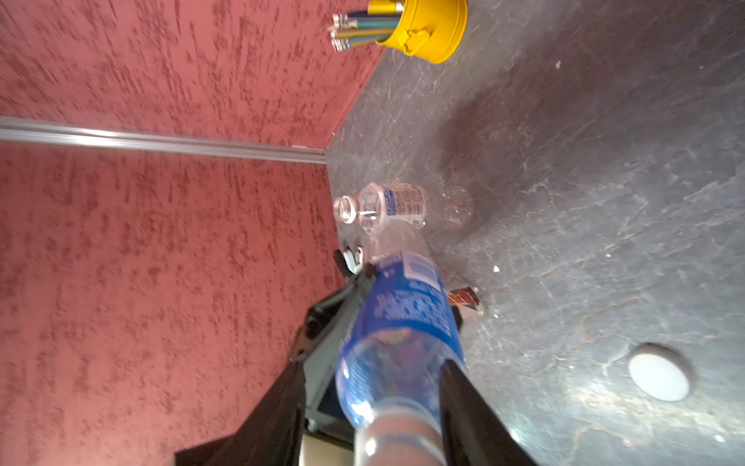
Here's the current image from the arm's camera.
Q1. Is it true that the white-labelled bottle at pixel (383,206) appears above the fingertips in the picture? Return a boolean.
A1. True.

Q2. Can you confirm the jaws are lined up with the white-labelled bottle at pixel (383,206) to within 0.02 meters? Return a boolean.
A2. False

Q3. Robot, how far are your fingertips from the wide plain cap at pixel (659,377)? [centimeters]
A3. Distance is 30.4 centimeters.

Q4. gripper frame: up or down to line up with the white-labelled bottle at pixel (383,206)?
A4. It's down in the gripper's frame.

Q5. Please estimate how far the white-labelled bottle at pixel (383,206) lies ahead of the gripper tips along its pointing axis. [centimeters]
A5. That'd be 22.6 centimeters.

